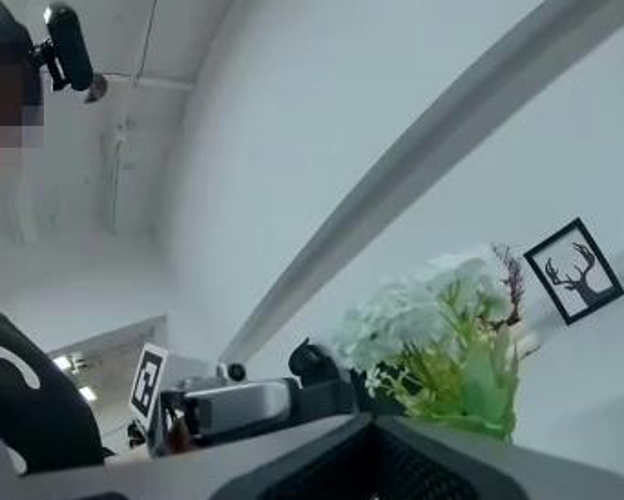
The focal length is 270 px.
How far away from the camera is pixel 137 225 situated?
112.85 inches

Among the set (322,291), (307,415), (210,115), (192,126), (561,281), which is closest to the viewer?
(307,415)

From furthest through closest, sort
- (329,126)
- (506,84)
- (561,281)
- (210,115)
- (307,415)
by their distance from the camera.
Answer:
(210,115), (329,126), (506,84), (561,281), (307,415)

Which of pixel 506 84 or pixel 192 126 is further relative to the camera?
pixel 192 126

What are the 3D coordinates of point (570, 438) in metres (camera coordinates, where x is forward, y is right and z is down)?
(0.188, 0.299, 0.226)

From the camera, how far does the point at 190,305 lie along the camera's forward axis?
8.293 feet

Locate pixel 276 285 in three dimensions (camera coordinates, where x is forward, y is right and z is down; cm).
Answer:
(153.1, -19.7, 19.1)

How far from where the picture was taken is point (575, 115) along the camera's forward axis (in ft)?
1.866

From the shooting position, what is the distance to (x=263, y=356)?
2.055 meters

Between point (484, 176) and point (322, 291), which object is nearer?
point (484, 176)

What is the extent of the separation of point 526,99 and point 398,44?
0.471 metres

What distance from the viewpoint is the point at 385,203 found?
1.121 m

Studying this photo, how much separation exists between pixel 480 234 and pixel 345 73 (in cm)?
80.1

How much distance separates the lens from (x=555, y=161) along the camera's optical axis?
0.634m

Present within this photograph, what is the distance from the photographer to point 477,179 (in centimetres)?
83.2

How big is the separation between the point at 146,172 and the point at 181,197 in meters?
0.504

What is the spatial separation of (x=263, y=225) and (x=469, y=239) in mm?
1026

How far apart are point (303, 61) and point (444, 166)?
2.591 ft

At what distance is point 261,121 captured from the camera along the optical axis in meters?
1.405

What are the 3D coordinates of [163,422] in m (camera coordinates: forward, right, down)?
(0.185, -0.121, 0.126)

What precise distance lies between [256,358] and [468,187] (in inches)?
77.05

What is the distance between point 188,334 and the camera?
2.559 meters

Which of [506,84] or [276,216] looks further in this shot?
[276,216]
